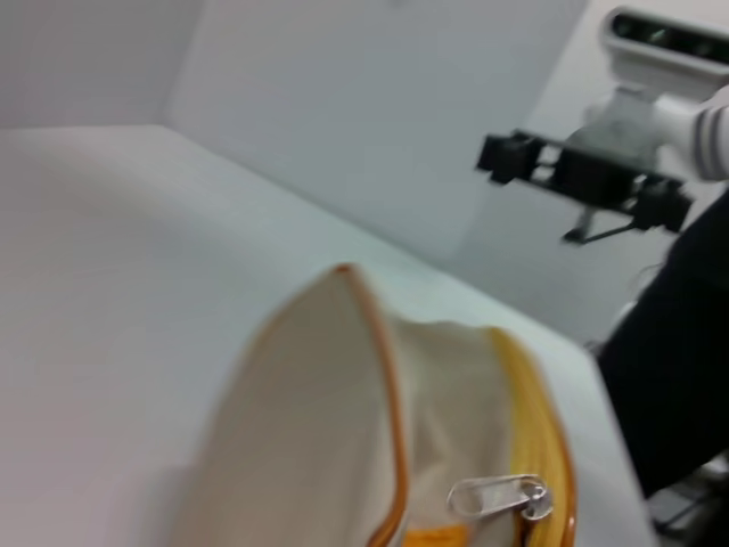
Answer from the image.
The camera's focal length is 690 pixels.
1. Compute the depth of the spot at pixel (215, 220) in camera coordinates.
(A) 301 millimetres
(B) 660 millimetres
(C) 138 millimetres
(D) 1443 millimetres
B
2. Tell me the distance from the viewpoint to the spot at pixel (361, 54).
(A) 838 millimetres
(B) 395 millimetres
(C) 3767 millimetres
(D) 1777 millimetres
A
3. i need the depth for the spot at pixel (211, 261)
(A) 1731 millimetres
(B) 3020 millimetres
(C) 569 millimetres
(D) 992 millimetres
C
4. Where along the depth axis is the spot at pixel (243, 361), counting from the camera?
(A) 230 millimetres
(B) 425 millimetres
B
5. Which is farther away in this picture, the spot at pixel (419, 223) or the spot at pixel (198, 209)?
(A) the spot at pixel (419, 223)
(B) the spot at pixel (198, 209)
A
6. How far is the spot at pixel (450, 22) from me, looking through this camera?
(A) 809 millimetres
(B) 1772 millimetres
(C) 3877 millimetres
(D) 370 millimetres
A
7. Compute the norm of the vector from the spot at pixel (211, 261) to the spot at pixel (361, 54).
(A) 652 millimetres
(B) 392 millimetres
B
8. Between the spot at pixel (215, 220) and the spot at pixel (450, 22), what's the distance?
(A) 374 millimetres
(B) 188 millimetres
A
